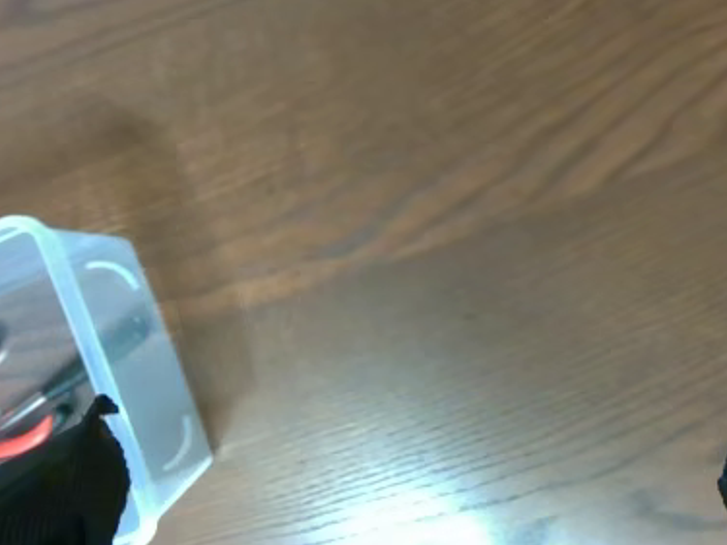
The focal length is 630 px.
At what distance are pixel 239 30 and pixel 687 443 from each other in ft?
1.25

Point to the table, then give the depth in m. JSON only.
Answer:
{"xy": [425, 516], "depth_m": 0.401}

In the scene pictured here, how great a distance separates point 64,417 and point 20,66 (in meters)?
0.24

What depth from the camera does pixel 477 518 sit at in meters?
0.39

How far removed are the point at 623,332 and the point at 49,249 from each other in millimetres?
325

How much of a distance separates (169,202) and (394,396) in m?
0.20

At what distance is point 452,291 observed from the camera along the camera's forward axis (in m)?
0.39

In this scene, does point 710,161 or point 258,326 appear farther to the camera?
point 258,326

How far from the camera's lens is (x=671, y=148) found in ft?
1.17

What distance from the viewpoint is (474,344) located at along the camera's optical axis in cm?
38.9

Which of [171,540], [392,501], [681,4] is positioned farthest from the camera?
[171,540]

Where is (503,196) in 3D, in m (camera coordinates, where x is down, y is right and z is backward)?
(-0.047, 0.087, -0.380)

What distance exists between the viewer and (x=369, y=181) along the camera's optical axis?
39.7 cm

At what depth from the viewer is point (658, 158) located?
1.179 feet

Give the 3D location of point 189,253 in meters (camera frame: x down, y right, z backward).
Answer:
(-0.013, -0.113, -0.426)

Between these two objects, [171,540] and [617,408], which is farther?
[171,540]

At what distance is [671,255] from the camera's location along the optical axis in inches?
14.19

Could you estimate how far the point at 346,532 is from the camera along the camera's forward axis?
413 millimetres
